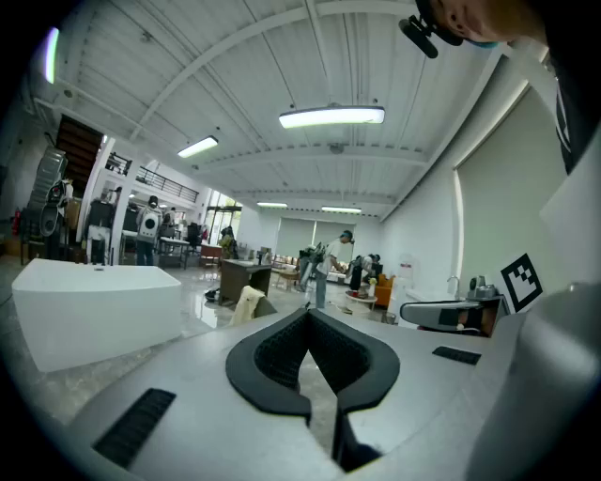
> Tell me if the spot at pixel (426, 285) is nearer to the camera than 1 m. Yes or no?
No
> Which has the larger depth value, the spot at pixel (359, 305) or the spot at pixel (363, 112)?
spot at pixel (359, 305)
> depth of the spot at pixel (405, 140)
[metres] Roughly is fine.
1.6
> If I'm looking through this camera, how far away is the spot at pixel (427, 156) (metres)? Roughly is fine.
1.6
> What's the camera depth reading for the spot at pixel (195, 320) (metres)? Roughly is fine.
1.4
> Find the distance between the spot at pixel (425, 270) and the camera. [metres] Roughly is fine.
1.9
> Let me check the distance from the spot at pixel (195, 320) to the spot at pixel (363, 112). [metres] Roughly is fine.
3.1
